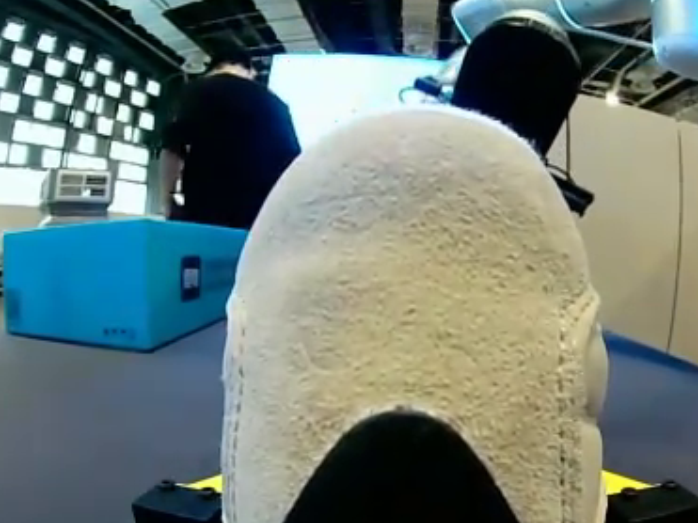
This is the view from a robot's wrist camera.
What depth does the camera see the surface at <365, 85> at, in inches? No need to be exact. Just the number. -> 68
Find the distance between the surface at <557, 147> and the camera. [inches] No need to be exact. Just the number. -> 77
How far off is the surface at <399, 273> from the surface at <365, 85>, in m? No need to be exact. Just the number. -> 1.87
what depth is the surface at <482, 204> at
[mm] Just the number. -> 59
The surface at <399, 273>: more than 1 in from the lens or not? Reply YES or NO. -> YES
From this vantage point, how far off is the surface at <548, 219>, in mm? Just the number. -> 59
